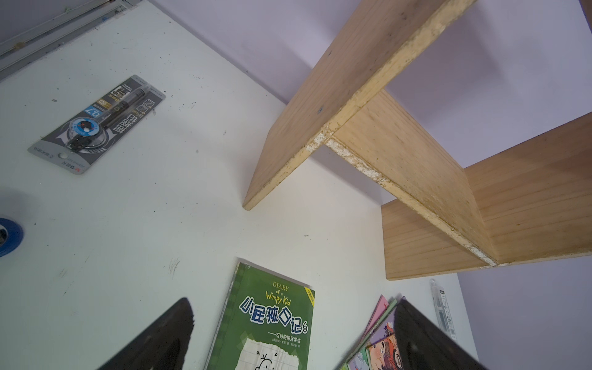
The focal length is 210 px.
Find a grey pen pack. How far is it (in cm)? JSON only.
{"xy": [72, 147], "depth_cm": 26.5}
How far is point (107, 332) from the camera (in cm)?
22.0
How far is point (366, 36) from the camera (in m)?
0.215
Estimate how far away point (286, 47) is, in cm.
47.5
